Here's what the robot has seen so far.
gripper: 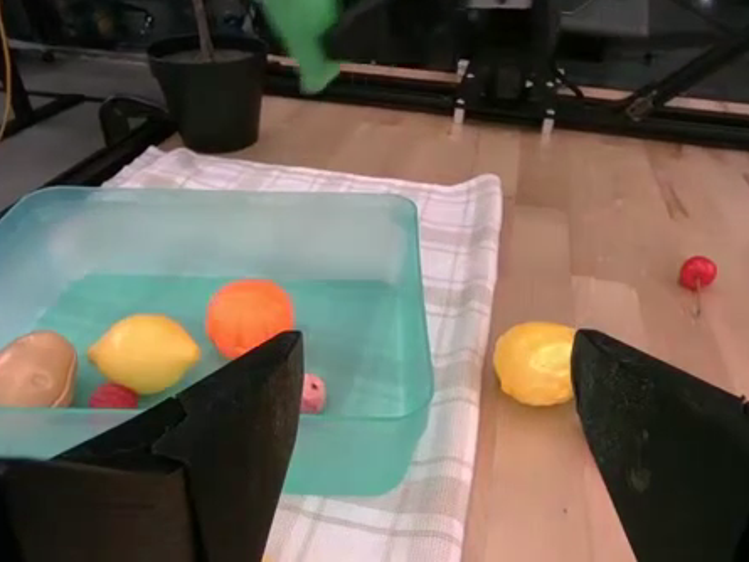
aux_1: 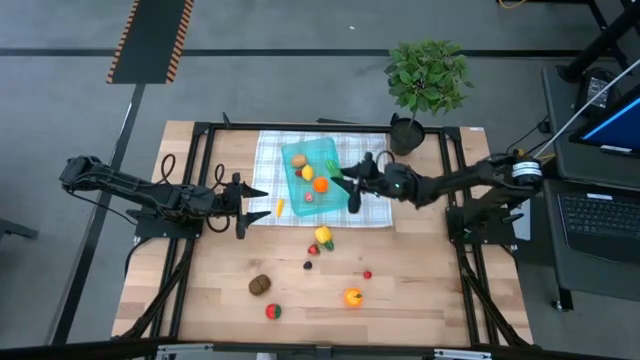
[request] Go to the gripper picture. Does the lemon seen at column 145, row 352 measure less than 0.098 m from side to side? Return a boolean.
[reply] True
